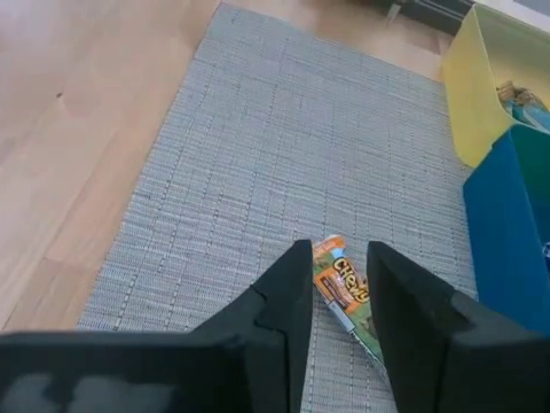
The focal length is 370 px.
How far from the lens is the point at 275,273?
0.084 metres

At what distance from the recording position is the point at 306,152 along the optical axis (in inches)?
11.71

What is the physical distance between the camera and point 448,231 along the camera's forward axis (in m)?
0.293

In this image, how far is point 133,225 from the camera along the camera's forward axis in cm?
23.3

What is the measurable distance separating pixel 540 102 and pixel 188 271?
15.44 inches

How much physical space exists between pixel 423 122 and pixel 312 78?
11.7 cm

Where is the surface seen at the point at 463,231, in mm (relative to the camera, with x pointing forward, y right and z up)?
(297, 156, -20)

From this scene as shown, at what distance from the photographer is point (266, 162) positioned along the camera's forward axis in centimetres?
28.2

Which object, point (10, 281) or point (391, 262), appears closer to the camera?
point (391, 262)

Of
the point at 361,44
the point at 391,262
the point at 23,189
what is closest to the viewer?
the point at 391,262

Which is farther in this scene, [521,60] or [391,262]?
[521,60]

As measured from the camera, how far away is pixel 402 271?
8.3 centimetres

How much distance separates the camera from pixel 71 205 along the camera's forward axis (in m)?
0.230

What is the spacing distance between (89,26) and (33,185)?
0.153 metres

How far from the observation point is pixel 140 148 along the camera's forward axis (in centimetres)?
26.2

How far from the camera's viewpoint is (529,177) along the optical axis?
31.7 centimetres

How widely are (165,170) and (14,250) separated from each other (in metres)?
0.094

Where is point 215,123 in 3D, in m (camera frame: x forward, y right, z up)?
(0.290, -0.044, 0.063)

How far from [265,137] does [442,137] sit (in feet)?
0.592

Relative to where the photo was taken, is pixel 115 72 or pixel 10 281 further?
pixel 115 72

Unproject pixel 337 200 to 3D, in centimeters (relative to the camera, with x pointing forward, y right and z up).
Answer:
(28.1, 4.8, 0.5)

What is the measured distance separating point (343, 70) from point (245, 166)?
0.539 ft

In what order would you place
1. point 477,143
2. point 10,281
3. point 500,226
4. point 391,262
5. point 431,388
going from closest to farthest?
1. point 431,388
2. point 391,262
3. point 10,281
4. point 500,226
5. point 477,143
